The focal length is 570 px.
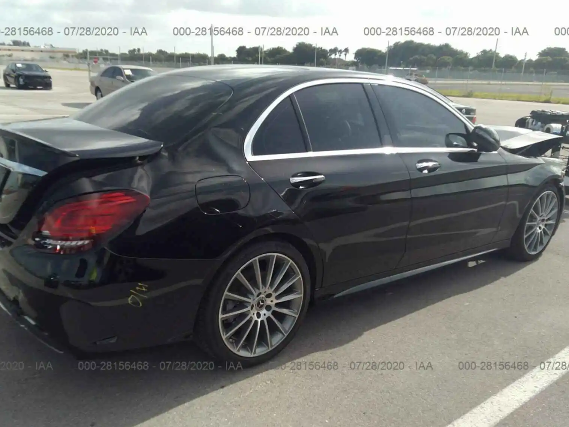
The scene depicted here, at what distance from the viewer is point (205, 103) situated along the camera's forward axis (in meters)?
3.35

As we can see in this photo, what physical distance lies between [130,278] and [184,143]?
79 centimetres

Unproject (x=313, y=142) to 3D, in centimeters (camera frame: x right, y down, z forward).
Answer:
(18, -45, 358)

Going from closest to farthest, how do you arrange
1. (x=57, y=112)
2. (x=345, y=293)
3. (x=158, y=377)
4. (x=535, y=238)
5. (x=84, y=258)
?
(x=84, y=258), (x=158, y=377), (x=345, y=293), (x=535, y=238), (x=57, y=112)

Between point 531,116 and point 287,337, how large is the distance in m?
6.42

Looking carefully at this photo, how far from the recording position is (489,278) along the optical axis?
16.7 feet

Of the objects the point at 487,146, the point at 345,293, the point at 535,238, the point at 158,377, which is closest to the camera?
the point at 158,377

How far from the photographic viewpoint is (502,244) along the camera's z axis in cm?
515

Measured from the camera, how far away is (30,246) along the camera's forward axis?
2.73m

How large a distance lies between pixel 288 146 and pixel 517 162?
256cm

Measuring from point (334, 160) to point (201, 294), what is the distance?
1.25 m

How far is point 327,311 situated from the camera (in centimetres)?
423

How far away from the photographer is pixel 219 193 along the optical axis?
301 cm

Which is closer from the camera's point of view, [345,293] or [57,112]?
[345,293]

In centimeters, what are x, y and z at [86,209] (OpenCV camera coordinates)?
(-94, -2, 265)

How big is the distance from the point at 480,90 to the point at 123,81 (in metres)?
33.4

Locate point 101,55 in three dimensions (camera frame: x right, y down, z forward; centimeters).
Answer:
(-2258, -1950, 6941)

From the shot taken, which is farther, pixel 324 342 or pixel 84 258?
pixel 324 342

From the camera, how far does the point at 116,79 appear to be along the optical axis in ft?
65.1

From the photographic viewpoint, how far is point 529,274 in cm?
523

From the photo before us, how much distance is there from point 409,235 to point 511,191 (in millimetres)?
1402

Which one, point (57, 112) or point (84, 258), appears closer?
point (84, 258)

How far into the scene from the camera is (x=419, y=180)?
4095mm
